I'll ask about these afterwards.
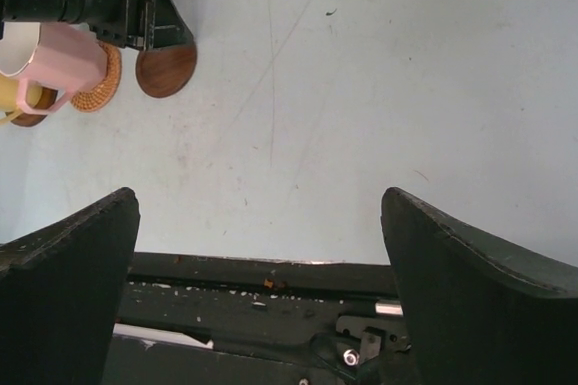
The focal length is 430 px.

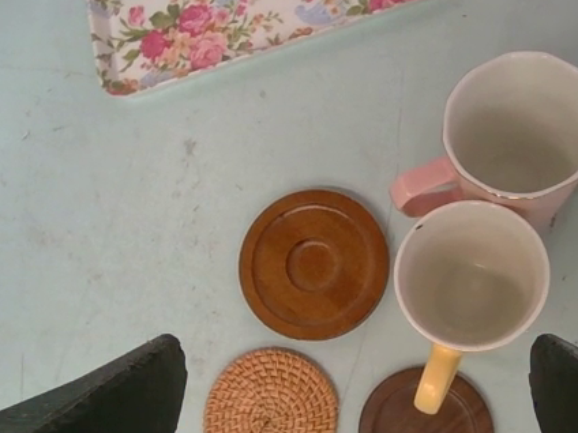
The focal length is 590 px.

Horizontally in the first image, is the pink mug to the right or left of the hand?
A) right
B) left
B)
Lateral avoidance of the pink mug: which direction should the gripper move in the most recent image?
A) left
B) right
A)
